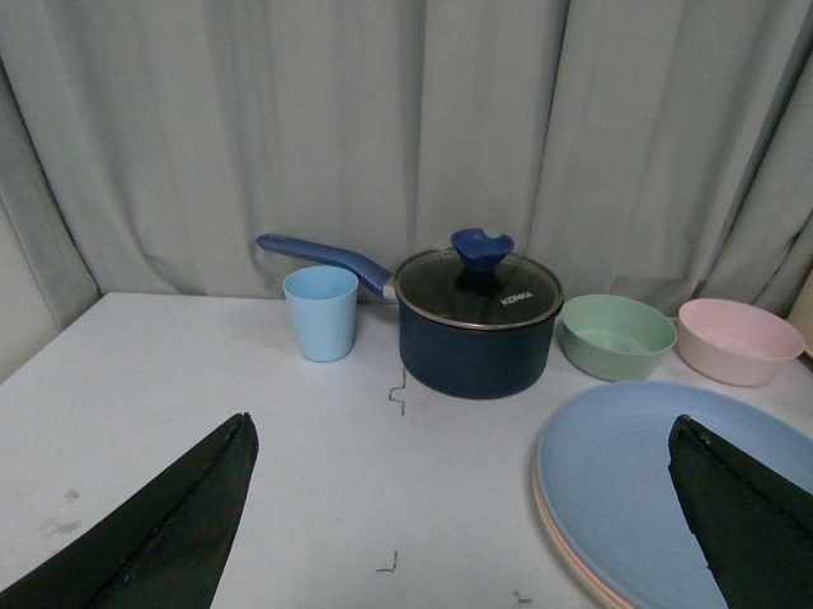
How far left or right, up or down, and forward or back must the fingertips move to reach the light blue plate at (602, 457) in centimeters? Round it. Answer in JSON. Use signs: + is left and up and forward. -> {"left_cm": -16, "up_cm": -25, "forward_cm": 23}
